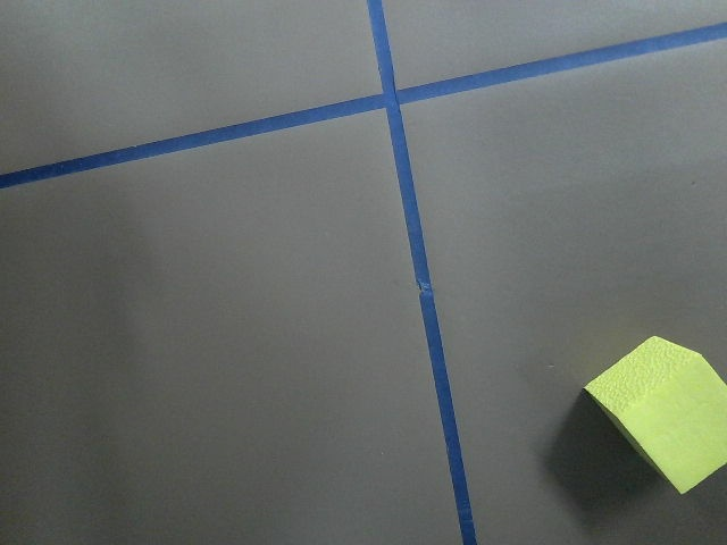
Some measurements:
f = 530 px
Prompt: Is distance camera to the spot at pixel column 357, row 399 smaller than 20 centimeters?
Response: no

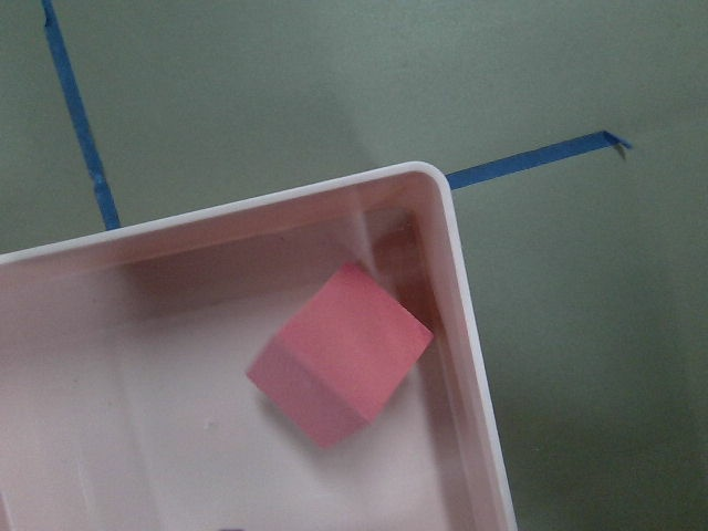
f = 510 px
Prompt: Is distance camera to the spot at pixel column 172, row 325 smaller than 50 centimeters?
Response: yes

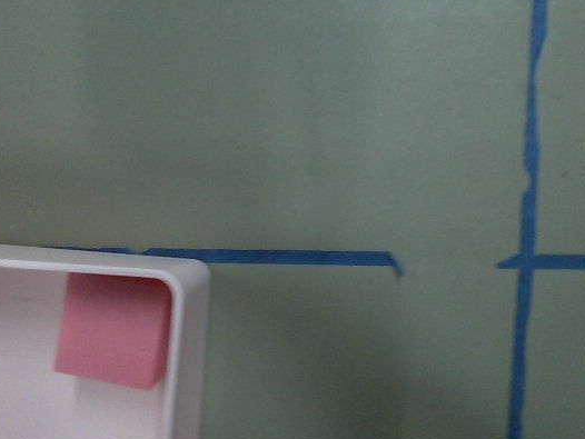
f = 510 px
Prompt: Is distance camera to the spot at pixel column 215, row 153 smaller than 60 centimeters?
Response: yes

